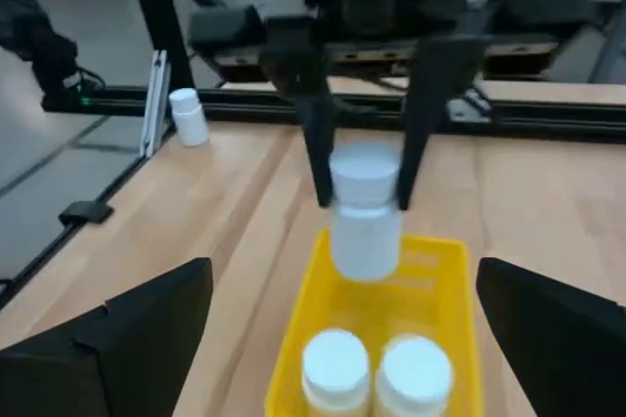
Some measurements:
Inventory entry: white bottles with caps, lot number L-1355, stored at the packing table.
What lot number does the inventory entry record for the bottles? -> Lot number L-1355
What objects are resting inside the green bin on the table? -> The bin is yellow rather than green, and white-capped bottles are resting inside it.
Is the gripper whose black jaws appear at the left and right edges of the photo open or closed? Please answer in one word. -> Open
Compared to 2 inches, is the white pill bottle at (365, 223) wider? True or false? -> false
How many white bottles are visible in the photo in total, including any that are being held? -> There are four white bottles visible in the photo.
